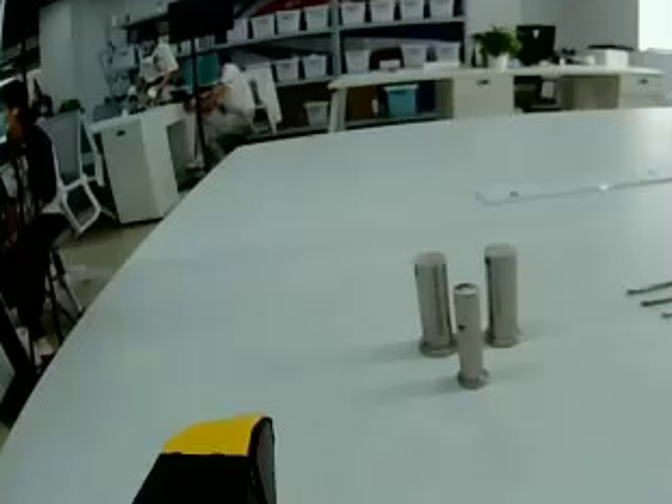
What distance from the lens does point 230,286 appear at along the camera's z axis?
408mm

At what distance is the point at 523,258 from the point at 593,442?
0.661 feet

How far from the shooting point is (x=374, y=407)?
0.855ft

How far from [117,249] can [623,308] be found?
2630 millimetres

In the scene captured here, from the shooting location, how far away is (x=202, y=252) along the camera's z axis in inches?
18.80

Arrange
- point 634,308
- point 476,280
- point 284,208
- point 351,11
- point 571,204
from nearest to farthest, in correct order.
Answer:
point 634,308 → point 476,280 → point 571,204 → point 284,208 → point 351,11

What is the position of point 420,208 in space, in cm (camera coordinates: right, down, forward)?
(9.2, -4.7, 49.2)

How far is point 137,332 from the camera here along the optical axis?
14.38 inches

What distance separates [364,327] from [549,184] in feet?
1.071

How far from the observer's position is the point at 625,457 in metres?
0.186

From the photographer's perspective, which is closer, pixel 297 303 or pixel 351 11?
pixel 297 303

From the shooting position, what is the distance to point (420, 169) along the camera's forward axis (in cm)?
60.7

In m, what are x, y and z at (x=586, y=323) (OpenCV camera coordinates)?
(0.172, 0.053, 0.283)

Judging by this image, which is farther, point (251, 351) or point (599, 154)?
point (599, 154)

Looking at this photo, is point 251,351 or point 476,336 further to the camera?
point 251,351

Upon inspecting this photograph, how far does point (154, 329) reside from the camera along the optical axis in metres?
0.365

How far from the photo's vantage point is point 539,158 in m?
0.590

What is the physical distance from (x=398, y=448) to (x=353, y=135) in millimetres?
655

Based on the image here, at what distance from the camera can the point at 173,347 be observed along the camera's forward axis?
343 mm

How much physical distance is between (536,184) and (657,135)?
36.4 cm

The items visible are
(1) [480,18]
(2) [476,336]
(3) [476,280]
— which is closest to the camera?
(2) [476,336]

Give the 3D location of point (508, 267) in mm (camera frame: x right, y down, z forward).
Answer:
(103, 10, 260)

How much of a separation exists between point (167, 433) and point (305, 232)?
269mm
